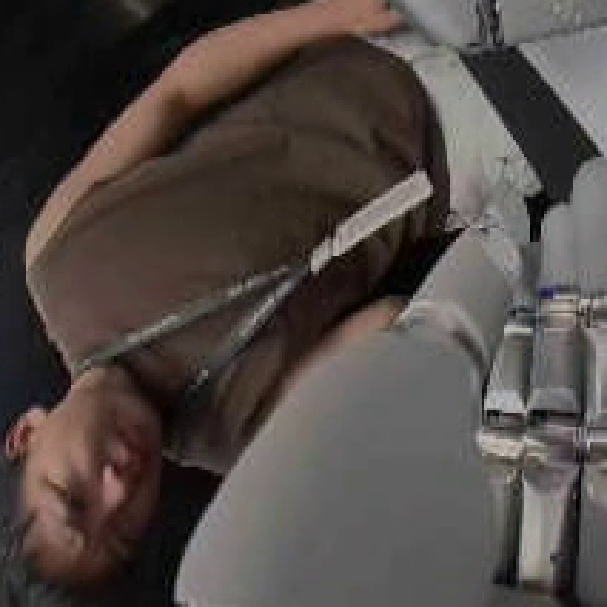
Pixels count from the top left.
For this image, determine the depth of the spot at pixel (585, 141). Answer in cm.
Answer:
24.1cm
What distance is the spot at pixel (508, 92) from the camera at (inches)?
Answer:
14.0in
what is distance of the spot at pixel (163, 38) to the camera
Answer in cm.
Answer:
129.6cm
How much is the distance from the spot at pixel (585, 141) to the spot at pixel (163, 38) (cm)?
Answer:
143.3cm
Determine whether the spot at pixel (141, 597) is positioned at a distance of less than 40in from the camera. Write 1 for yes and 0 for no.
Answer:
1
